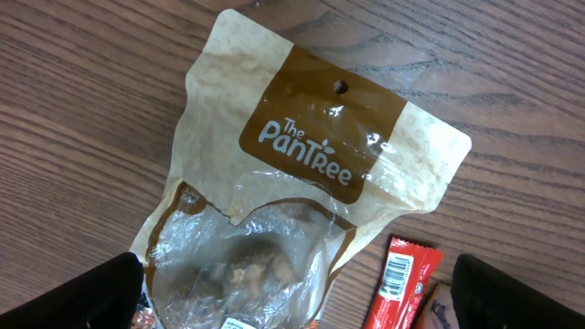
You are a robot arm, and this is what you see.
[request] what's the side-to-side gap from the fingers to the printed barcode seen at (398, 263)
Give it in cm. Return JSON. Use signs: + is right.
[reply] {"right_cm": 6.8}
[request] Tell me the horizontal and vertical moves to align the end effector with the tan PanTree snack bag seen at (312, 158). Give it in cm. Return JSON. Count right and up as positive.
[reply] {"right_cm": 1.1, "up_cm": 0.7}
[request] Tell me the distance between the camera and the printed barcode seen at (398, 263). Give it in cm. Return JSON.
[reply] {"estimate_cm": 18.9}
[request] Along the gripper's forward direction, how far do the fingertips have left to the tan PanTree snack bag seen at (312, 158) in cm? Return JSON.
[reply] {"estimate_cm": 6.9}
